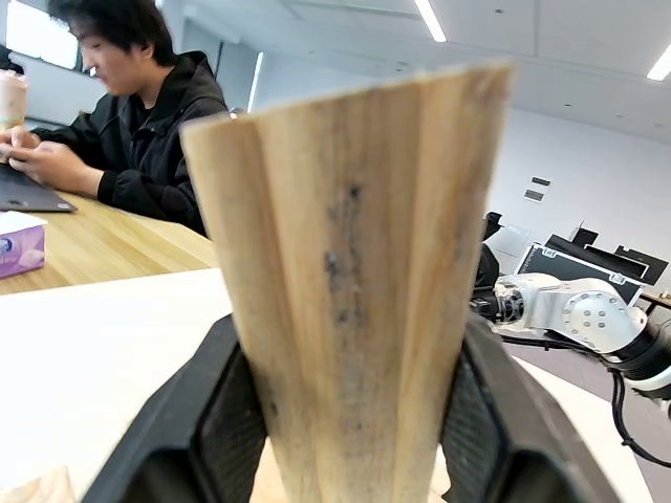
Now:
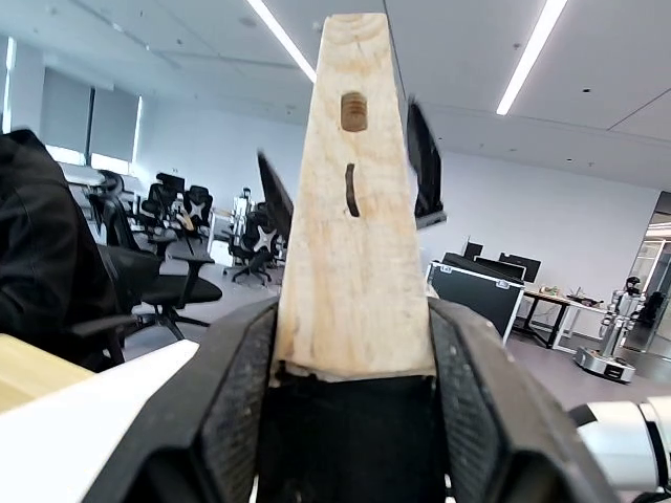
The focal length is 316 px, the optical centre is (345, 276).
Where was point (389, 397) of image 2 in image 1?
moved
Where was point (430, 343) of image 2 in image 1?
moved
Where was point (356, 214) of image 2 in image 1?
moved
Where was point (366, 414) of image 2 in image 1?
moved
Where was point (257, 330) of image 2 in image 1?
on the gripper
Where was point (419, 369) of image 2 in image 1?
moved
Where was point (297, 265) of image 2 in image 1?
moved
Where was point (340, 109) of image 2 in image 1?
out of view
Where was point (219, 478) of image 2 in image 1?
on the gripper
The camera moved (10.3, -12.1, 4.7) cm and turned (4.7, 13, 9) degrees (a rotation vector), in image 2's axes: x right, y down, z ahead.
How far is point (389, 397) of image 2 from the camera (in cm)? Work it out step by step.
Same point in image 1: it moved, so can't triangulate
Estimated depth ~ 7.4 cm
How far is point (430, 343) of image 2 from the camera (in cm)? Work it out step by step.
Same point in image 1: it moved, so can't triangulate
Estimated depth ~ 7.7 cm
